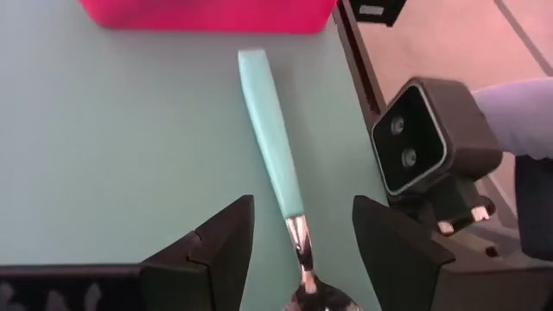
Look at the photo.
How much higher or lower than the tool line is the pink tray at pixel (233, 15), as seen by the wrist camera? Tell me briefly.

Target offset 8.1 centimetres up.

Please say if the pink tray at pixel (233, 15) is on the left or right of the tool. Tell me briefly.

It's left for the pink tray at pixel (233, 15).

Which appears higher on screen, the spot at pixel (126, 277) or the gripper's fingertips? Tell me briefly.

The gripper's fingertips are higher in the camera image.

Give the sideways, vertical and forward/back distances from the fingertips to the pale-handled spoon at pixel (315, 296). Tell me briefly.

The move is 0.5 centimetres right, 3.5 centimetres down and 1.1 centimetres back.

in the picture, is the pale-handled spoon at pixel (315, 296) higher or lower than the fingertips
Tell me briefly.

In the picture, the pale-handled spoon at pixel (315, 296) appears lower than the fingertips.

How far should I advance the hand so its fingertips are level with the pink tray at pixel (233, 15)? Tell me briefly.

Approximately 11.1 centimetres.

